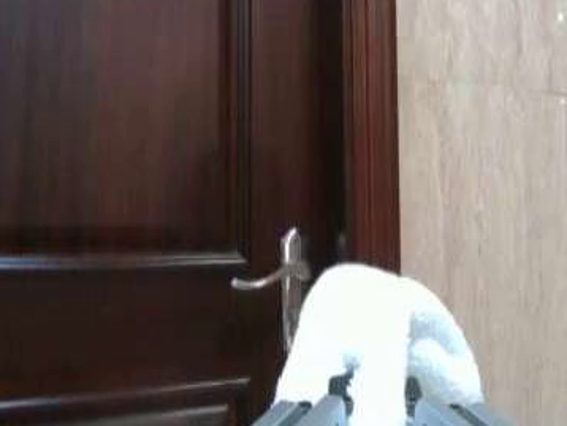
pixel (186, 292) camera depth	0.769 m
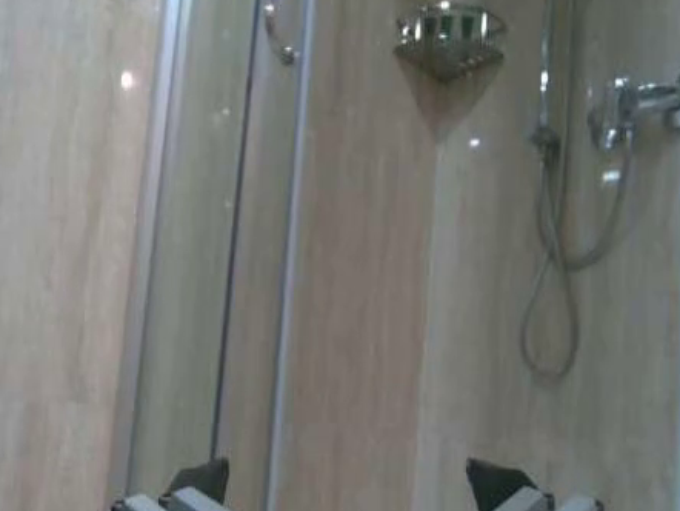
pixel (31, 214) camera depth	0.889 m
